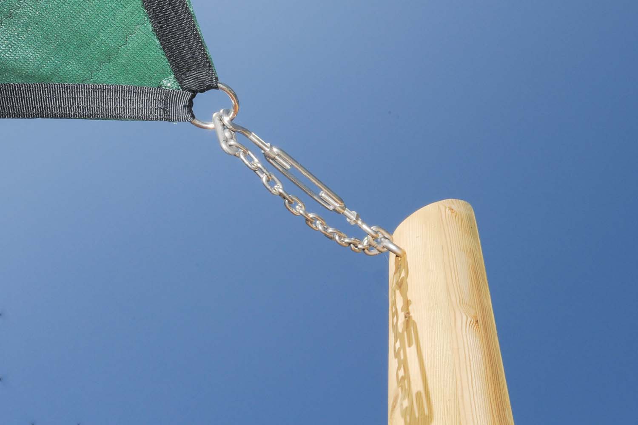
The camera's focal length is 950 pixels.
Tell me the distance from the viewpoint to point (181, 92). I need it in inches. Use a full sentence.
In this image, the depth of point (181, 92) is roughly 43.7 inches.
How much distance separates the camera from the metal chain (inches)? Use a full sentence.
From the lens, the metal chain is about 46.5 inches away.
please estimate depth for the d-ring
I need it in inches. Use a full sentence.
The image puts the d-ring at a depth of 44.3 inches.
